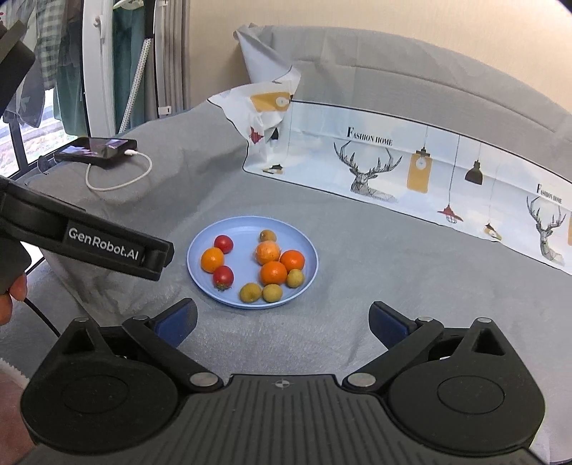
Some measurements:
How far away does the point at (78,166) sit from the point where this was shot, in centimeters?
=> 30.1 centimeters.
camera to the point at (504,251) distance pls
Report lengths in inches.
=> 19.2 inches.
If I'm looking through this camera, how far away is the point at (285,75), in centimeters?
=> 62.8 centimeters.
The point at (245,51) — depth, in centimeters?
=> 64.9 centimeters.
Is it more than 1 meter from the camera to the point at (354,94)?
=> No.
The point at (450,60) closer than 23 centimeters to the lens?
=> No.
